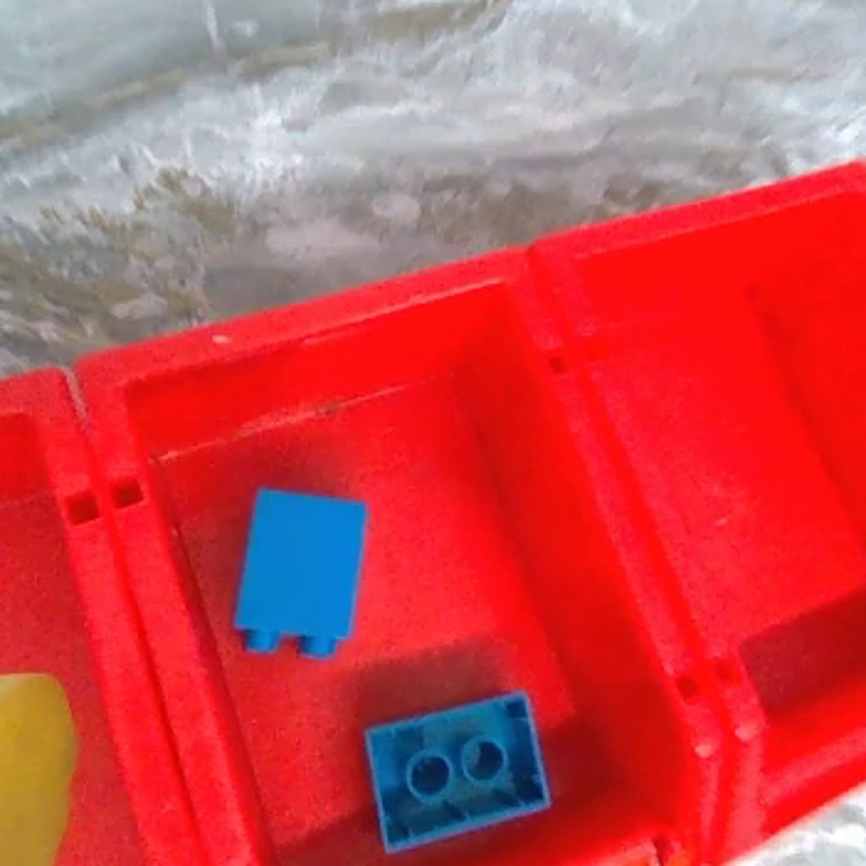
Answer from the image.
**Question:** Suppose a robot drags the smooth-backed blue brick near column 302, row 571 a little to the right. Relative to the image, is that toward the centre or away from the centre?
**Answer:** toward the centre

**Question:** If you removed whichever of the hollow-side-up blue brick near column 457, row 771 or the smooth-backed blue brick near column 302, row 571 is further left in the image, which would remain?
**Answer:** the hollow-side-up blue brick

